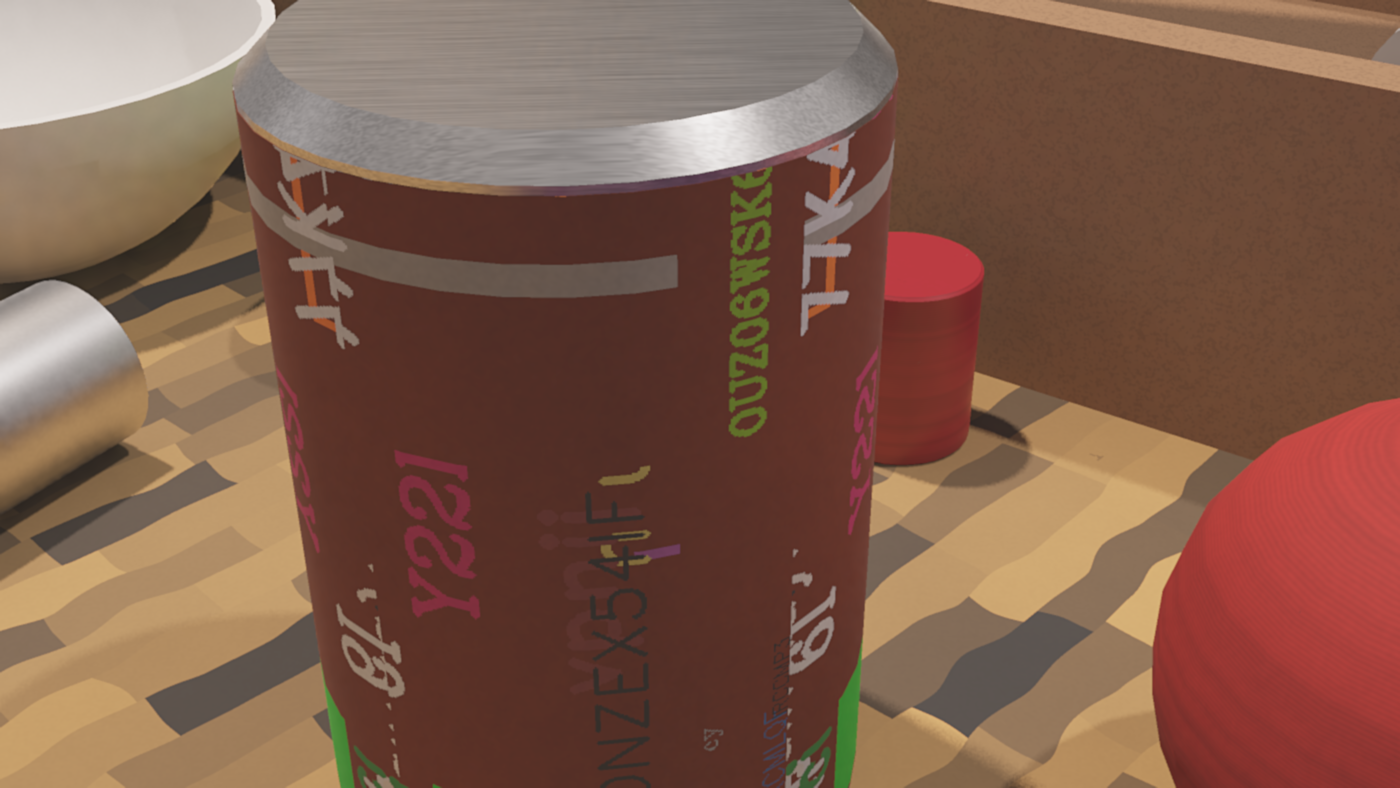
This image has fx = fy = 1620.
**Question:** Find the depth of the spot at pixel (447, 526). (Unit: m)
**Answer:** 0.174 m

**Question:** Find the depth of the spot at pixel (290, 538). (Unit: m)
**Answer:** 0.285 m

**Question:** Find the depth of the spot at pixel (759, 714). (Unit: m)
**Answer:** 0.194 m

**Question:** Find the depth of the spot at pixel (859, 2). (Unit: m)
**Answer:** 0.315 m

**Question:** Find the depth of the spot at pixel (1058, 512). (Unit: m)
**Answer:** 0.292 m

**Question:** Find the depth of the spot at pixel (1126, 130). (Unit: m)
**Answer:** 0.293 m

